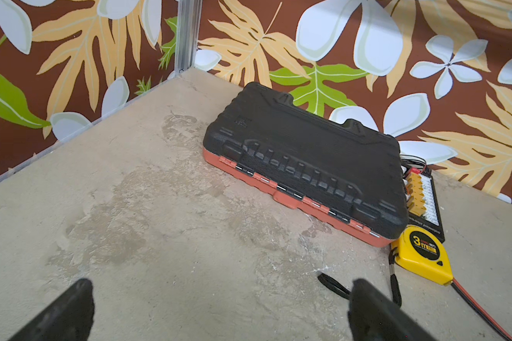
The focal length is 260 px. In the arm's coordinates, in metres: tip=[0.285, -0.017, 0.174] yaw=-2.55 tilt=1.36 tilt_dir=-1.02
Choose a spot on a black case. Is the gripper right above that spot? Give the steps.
Black case: at (334, 163)
Going straight down, the gripper lands: below the picture
Offset right in the picture ≈ 0.177 m
Offset up in the picture ≈ 0.213 m
Picture right, in the arm's axes = (cos(yaw), sin(yaw)) = (cos(-2.55), sin(-2.55)) = (-0.830, -0.558)
Picture up, in the arm's axes = (-sin(yaw), cos(yaw)) = (0.558, -0.830)
Move = offset right × picture right + offset up × picture up = 0.177 × (-0.830, -0.558) + 0.213 × (0.558, -0.830) = (-0.028, -0.276) m
Goal = tip + move = (0.285, -0.017) + (-0.028, -0.276) = (0.257, -0.293) m
Length of the move = √((-0.028)² + (-0.276)²) = 0.277 m
Lined up (within 0.02 m)? 0.277 ≥ 0.02, so no
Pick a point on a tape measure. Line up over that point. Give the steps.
Tape measure: at (421, 256)
Going straight down, the gripper lands: below the picture
Offset right in the picture ≈ 0.267 m
Offset up in the picture ≈ 0.117 m
Picture right, in the arm's axes = (cos(yaw), sin(yaw)) = (cos(-2.55), sin(-2.55)) = (-0.830, -0.558)
Picture up, in the arm's axes = (-sin(yaw), cos(yaw)) = (0.558, -0.830)
Move = offset right × picture right + offset up × picture up = 0.267 × (-0.830, -0.558) + 0.117 × (0.558, -0.830) = (-0.156, -0.246) m
Goal = tip + move = (0.285, -0.017) + (-0.156, -0.246) = (0.129, -0.263) m
Length of the move = √((-0.156)² + (-0.246)²) = 0.291 m
Lined up to begin with (within 0.02 m)? 0.291 ≥ 0.02, so no
